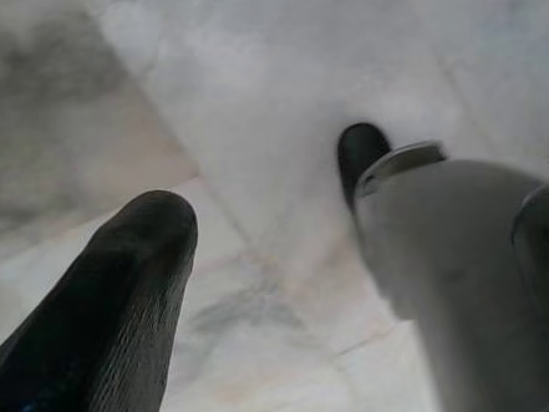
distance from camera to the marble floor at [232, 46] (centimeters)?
Approximately 57.5 centimeters.

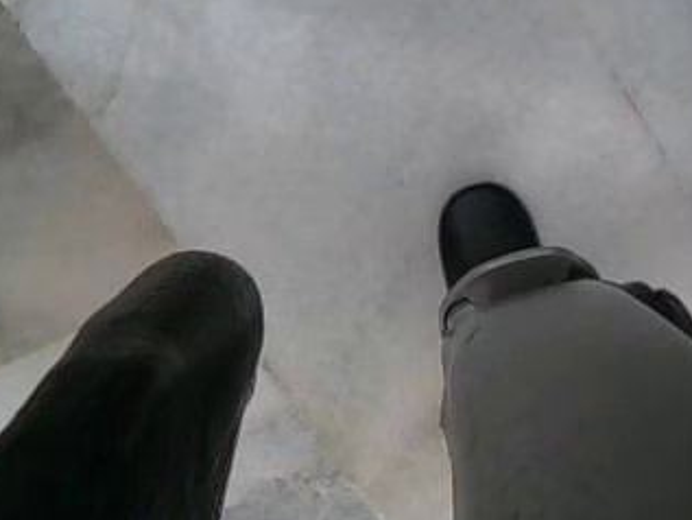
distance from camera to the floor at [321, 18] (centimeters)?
Approximately 58.3 centimeters.

